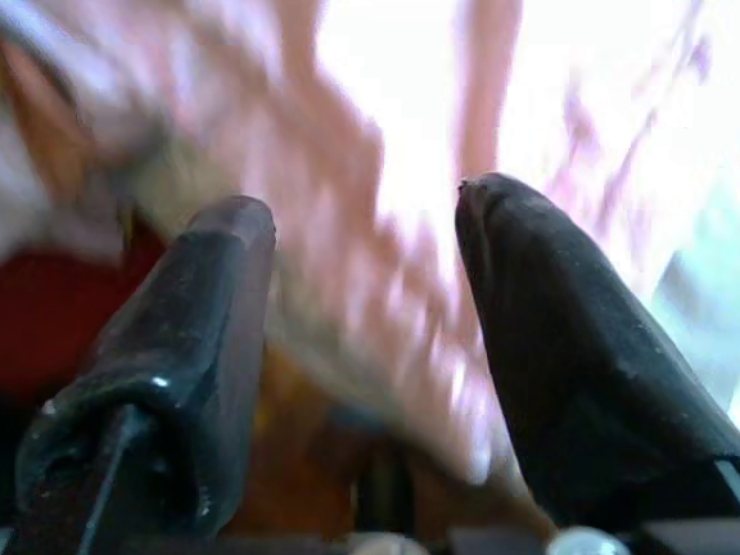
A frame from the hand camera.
Question: Estimate depth: the point at (211, 71). Measure in centimeters. A rough figure will do.
Answer: roughly 25 centimetres

Question: What's the camera's distance to the point at (619, 50) in centimeters? A rough figure will do.
Answer: roughly 26 centimetres

Question: I'd like to know the distance between the point at (25, 130) and the point at (623, 100). Measure in centimeters. A rough figure will do.
Answer: roughly 31 centimetres

Question: what depth is the point at (67, 45) at
Measure in centimeters. A rough figure will do.
Answer: roughly 24 centimetres

Question: Measure the point at (67, 45) to the point at (211, 71), straight line. Measure in centimeters. A rough figure will do.
Answer: roughly 7 centimetres

Question: How much distance separates the camera from the point at (493, 88) in centimeters? A rough figure will do.
Answer: roughly 25 centimetres

Question: What's the distance from my viewpoint to the point at (25, 130) in centimeters? A rough figure will do.
Answer: roughly 26 centimetres

Question: Need depth of the point at (355, 107) from the camera. Measure in centimeters. A rough figure will do.
Answer: roughly 25 centimetres

